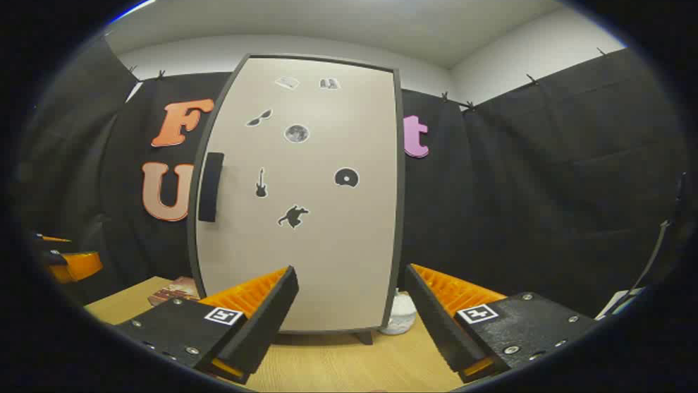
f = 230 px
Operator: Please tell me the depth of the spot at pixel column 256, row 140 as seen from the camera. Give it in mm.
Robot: 369 mm.
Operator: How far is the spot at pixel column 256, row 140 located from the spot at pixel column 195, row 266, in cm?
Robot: 27.8 cm.
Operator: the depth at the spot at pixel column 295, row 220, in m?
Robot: 0.366 m.
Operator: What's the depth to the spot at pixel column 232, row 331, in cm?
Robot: 6.6 cm.
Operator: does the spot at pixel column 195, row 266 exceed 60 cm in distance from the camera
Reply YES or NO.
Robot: NO.
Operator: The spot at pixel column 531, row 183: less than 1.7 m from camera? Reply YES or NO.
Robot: YES.
